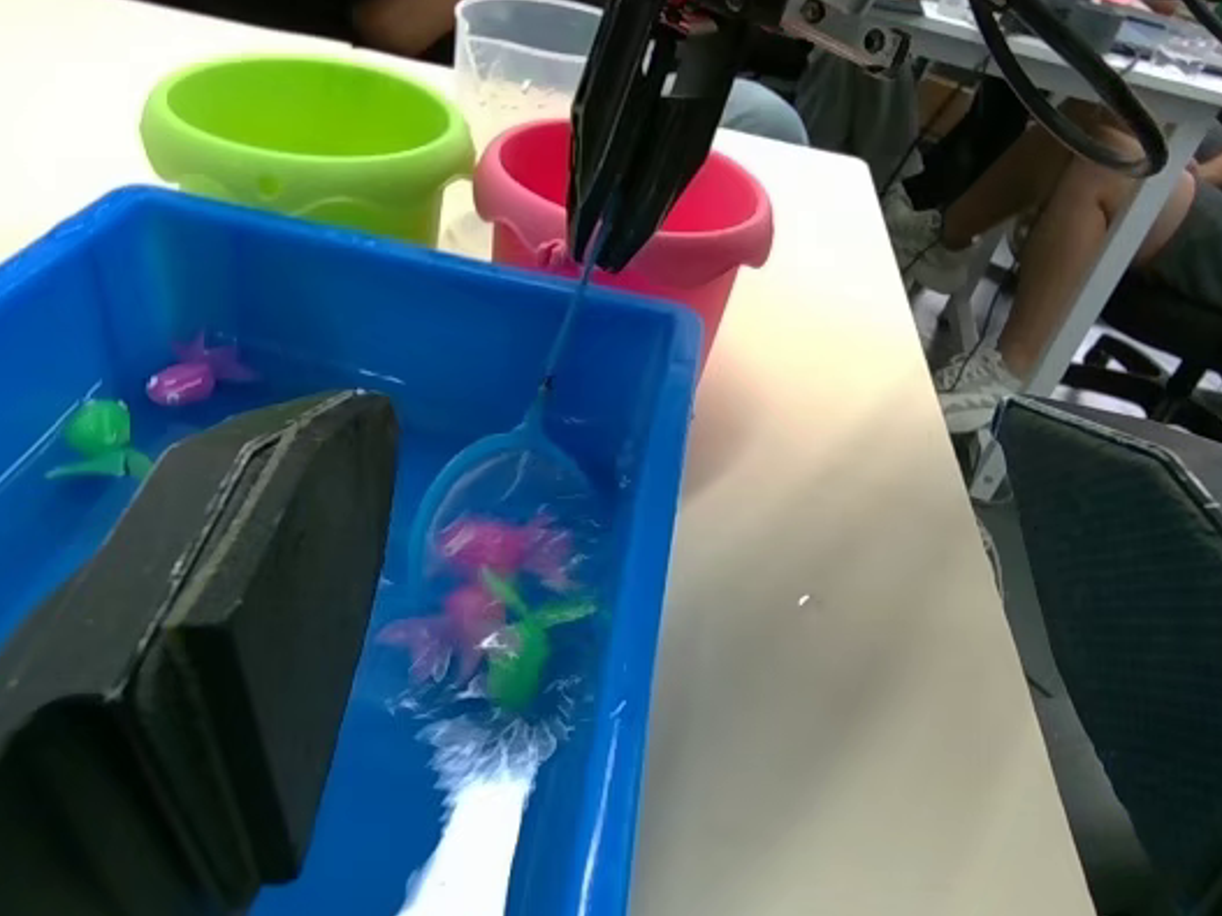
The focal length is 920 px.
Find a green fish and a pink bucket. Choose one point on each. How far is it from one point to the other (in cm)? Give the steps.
Green fish: pixel (96, 434), depth: about 26.9 cm
Pink bucket: pixel (513, 186), depth: about 30.3 cm
Gap in the image plane: about 14.5 cm
Depth gap = 30.3 - 26.9 = 3.4 cm
Straight-line distance = sqrt(gap in the image plane^2 + depth gap^2) = sqrt(14.5^2 + 3.4^2) = 14.9 cm
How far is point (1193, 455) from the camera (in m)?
0.074
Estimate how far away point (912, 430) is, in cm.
41.1
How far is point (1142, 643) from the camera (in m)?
0.072
